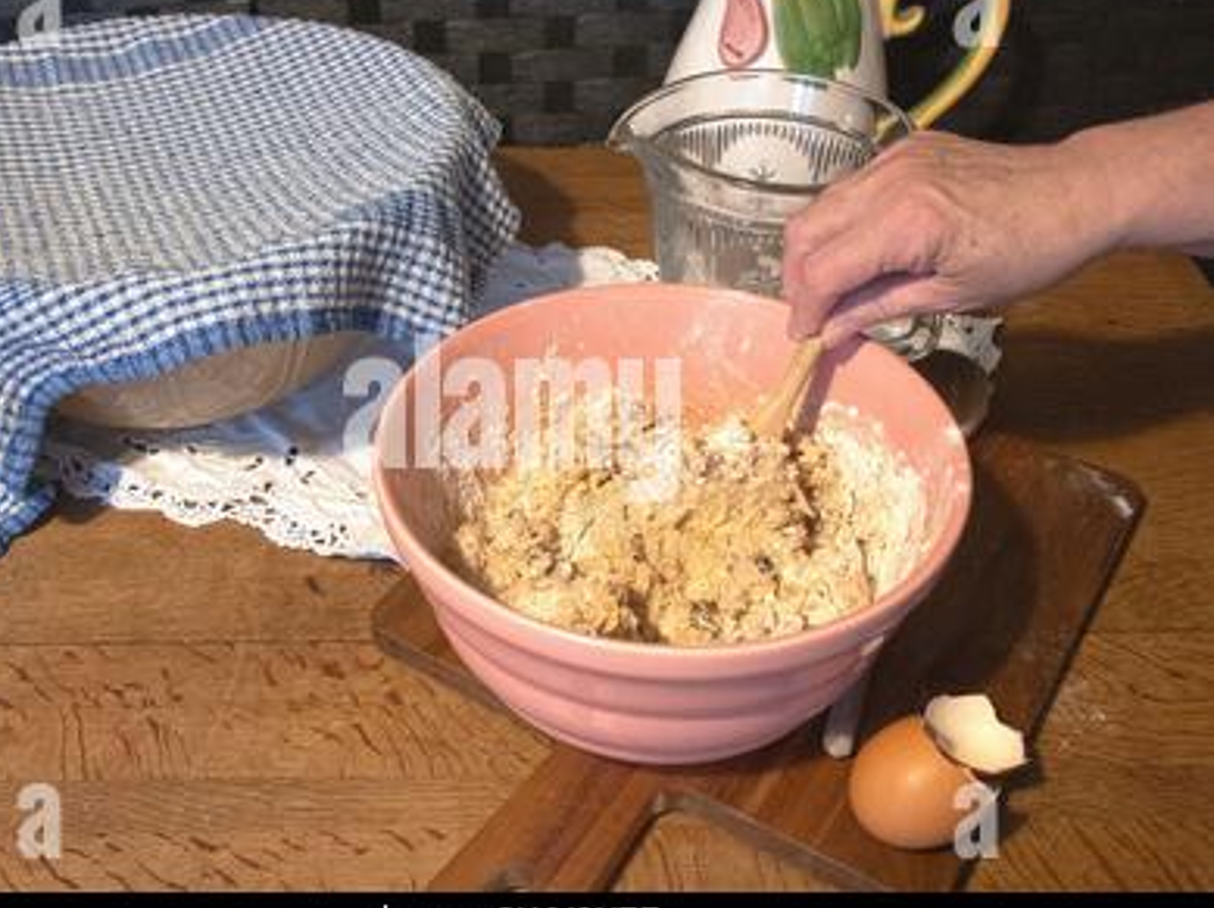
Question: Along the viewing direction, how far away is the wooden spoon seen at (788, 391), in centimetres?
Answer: ~80.4 cm

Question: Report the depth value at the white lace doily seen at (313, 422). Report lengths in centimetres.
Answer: ~91.7 cm

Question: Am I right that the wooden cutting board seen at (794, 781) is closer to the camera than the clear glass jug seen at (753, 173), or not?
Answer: Yes

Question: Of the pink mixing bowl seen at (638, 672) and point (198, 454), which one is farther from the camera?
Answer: Point (198, 454)

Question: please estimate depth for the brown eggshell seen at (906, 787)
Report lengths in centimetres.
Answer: ~72.2 cm

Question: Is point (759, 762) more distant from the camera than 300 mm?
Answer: Yes

